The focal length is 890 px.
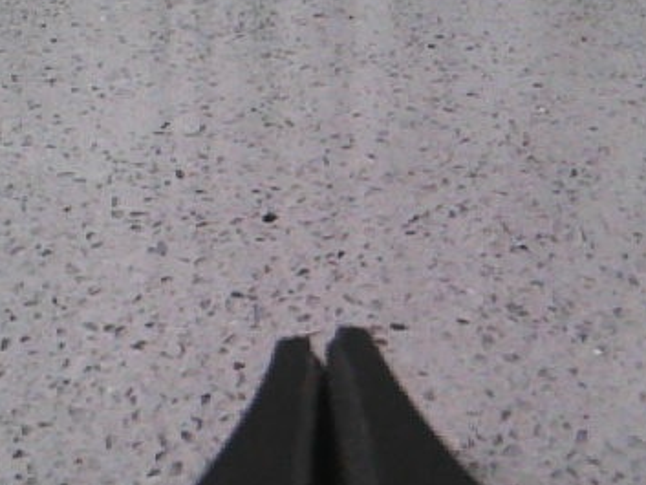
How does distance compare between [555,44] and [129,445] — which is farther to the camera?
[555,44]

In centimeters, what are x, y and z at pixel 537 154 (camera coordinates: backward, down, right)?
(-22.4, -2.2, 5.4)

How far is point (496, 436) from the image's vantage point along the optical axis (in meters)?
0.165

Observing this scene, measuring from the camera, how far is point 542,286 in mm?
192

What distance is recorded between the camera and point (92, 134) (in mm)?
231

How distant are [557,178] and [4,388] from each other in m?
0.132

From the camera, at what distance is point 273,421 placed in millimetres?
92

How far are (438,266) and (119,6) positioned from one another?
0.484ft

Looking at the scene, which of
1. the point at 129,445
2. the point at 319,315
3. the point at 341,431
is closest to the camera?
the point at 341,431

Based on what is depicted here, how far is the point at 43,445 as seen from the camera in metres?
0.164

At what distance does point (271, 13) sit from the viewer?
27.8 centimetres

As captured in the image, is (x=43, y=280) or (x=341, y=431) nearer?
(x=341, y=431)

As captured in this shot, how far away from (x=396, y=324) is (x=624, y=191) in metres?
0.071

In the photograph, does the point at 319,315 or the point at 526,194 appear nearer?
the point at 319,315

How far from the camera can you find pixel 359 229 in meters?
0.205

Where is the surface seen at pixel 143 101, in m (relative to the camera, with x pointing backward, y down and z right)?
(-0.242, -0.038, -0.049)

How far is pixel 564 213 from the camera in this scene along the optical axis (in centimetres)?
20.9

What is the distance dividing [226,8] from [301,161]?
0.271ft

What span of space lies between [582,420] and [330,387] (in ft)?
0.277

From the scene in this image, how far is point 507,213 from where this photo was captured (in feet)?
0.686

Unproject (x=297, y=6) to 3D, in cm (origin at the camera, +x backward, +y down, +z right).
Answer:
(-28.1, -7.5, -0.8)

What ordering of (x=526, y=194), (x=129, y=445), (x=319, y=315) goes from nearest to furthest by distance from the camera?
1. (x=129, y=445)
2. (x=319, y=315)
3. (x=526, y=194)

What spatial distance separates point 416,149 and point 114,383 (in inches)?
3.80
